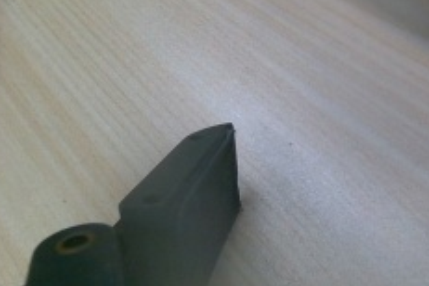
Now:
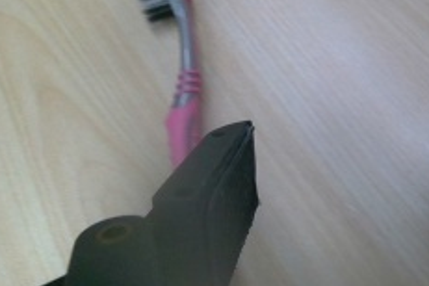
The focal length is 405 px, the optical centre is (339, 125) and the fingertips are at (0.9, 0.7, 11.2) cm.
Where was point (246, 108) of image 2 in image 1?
[23, 98]
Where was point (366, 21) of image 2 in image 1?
[174, 2]
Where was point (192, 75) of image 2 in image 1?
out of view
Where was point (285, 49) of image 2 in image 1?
[81, 36]
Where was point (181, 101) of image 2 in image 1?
out of view
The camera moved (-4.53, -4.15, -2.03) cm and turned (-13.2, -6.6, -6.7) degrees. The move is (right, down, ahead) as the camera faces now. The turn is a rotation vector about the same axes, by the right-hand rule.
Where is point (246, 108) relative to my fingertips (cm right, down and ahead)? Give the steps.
Match in image 1: (23, 98)
Lens distortion: small
With the camera's turn undone = (23, 98) rotated by (13.2, 6.6, 6.7) degrees = (89, -27)
Disparity in x = 89 − 246 = -157 px
Pixels from centre = 89 − 339 = -250 px
Depth = (focal length × move right − pixels from centre × move ahead) / disparity = (405 × (-4.53) − (-250) × (-2.03)) / (-157) = (-1834.65 − 507.5) / (-157) = -2342.15 / (-157) = 14.9 cm
Right of the camera = (x − centre x) × depth / focal length = (246 − 339) × 14.9 / 405 = -3.4 cm
Down from the camera = (y − centre y) × depth / focal length = (108 − 125) × 14.9 / 405 = -0.6 cm
From the fingertips = (right, down, depth) − fingertips = (-3.4, -0.6, 14.9) − (0.9, 0.7, 11.2) = (-4.3, -1.3, 3.7) cm
Between the fingers? no
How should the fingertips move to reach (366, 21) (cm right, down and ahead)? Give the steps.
Match in image 1: (174, 2)
Lens distortion: small
With the camera's turn undone = (174, 2) rotated by (13.2, 6.6, 6.7) degrees = (234, -120)
Disparity in y = -120 − 21 = -141 px
Pixels from centre = -120 − 125 = -245 px
Depth = (focal length × move down − pixels from centre × move ahead) / disparity = (405 × (-4.15) − (-245) × (-2.03)) / (-141) = (-1680.75 − 497.35) / (-141) = -2178.1 / (-141) = 15.4 cm
Right of the camera = (x − centre x) × depth / focal length = (366 − 339) × 15.4 / 405 = 1.0 cm
Down from the camera = (y − centre y) × depth / focal length = (21 − 125) × 15.4 / 405 = -4.0 cm
From the fingertips = (right, down, depth) − fingertips = (1.0, -4.0, 15.4) − (0.9, 0.7, 11.2) = (0.1, -4.7, 4.2) cm
Between the fingers? no
